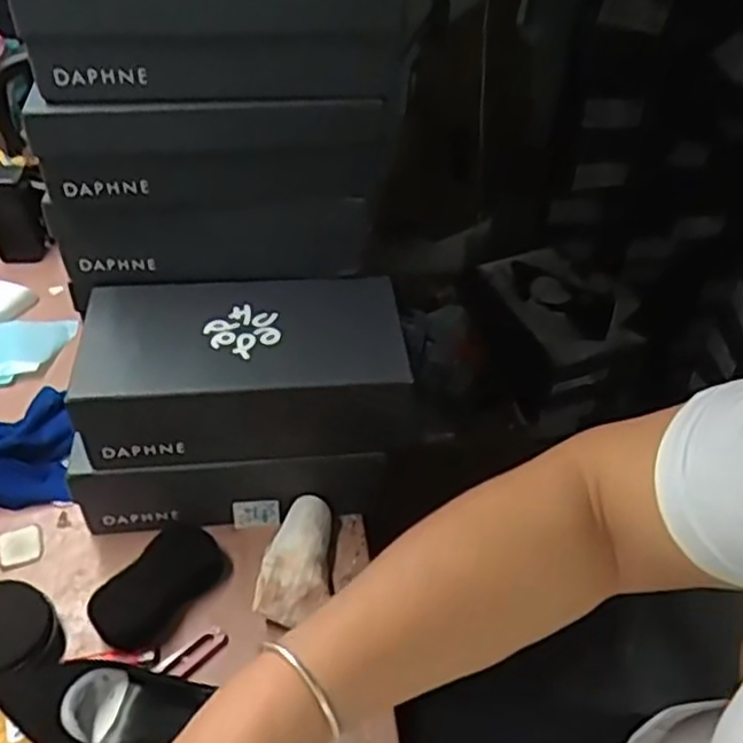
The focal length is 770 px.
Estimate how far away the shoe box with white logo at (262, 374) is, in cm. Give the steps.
Edges: (67, 396), (413, 378)
Actual size ~ 33.5 cm
Apparent size = sqrt((413 - 67)**2 + (396 - 378)**2) = 346 px
Distance from the camera = focal length * actual size / apparent size = 770 * 33.5 / 346 = 74.6 cm
